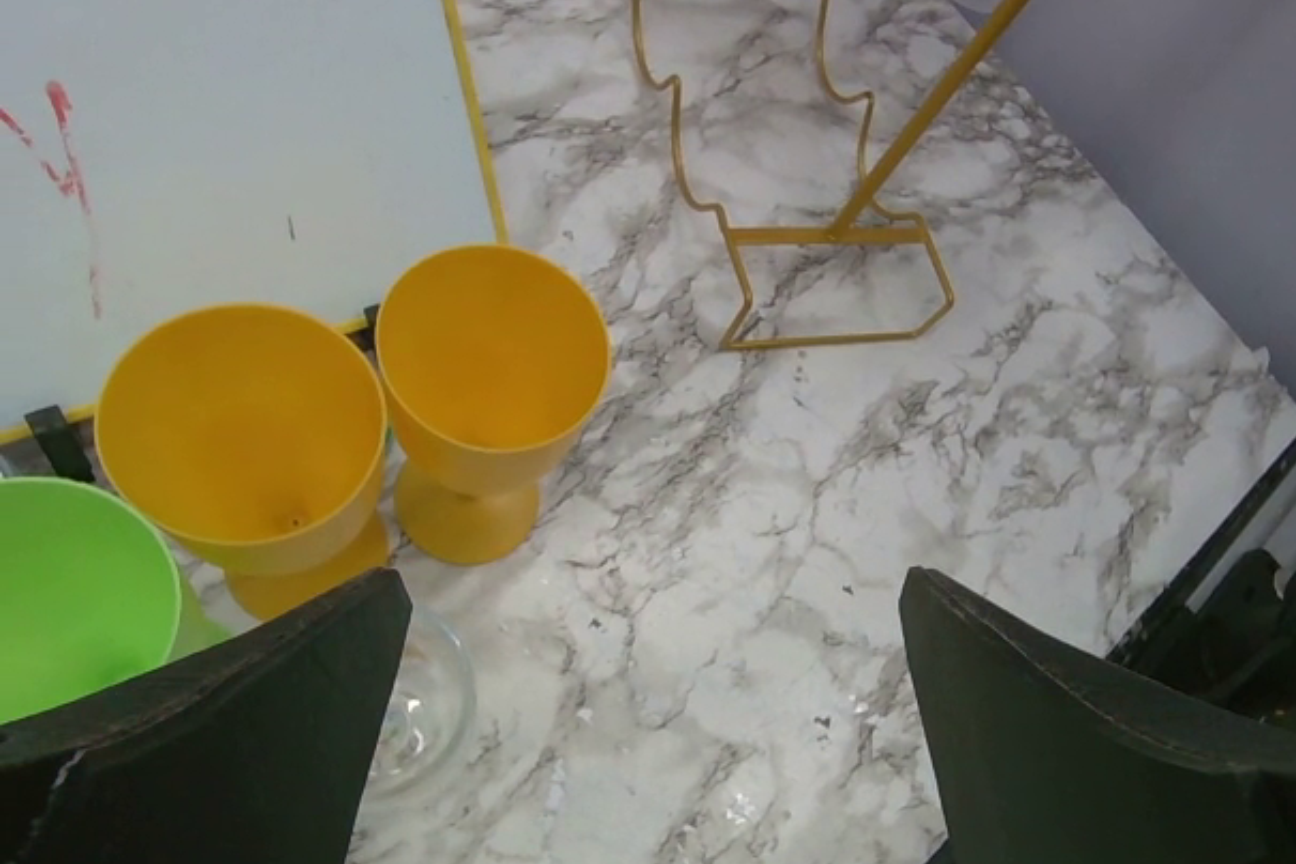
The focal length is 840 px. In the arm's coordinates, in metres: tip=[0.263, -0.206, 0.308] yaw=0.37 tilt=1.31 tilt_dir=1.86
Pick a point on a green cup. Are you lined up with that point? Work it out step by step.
Green cup: at (97, 602)
Spot straight below the gripper: (492, 760)
Offset right in the picture ≈ -0.153 m
Offset up in the picture ≈ 0.039 m
Picture right, in the arm's axes = (cos(yaw), sin(yaw)) = (cos(0.37), sin(0.37)) = (0.932, 0.362)
Picture up, in the arm's axes = (-sin(yaw), cos(yaw)) = (-0.362, 0.932)
Move = offset right × picture right + offset up × picture up = -0.153 × (0.932, 0.362) + 0.039 × (-0.362, 0.932) = (-0.157, -0.019) m
New position = tip + move = (0.263, -0.206) + (-0.157, -0.019) = (0.106, -0.225) m
Length of the move = √((-0.157)² + (-0.019)²) = 0.158 m
Lined up (within 0.02 m)? 0.158 ≥ 0.02, so no
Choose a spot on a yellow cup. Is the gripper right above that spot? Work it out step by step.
Yellow cup: at (492, 343)
Spot straight below the gripper: (492, 760)
Offset right in the picture ≈ -0.027 m
Offset up in the picture ≈ 0.154 m
Picture right, in the arm's axes = (cos(yaw), sin(yaw)) = (cos(0.37), sin(0.37)) = (0.932, 0.362)
Picture up, in the arm's axes = (-sin(yaw), cos(yaw)) = (-0.362, 0.932)
Move = offset right × picture right + offset up × picture up = -0.027 × (0.932, 0.362) + 0.154 × (-0.362, 0.932) = (-0.081, 0.134) m
New position = tip + move = (0.263, -0.206) + (-0.081, 0.134) = (0.182, -0.072) m
Length of the move = √((-0.081)² + 0.134²) = 0.157 m
Lined up (within 0.02 m)? 0.157 ≥ 0.02, so no
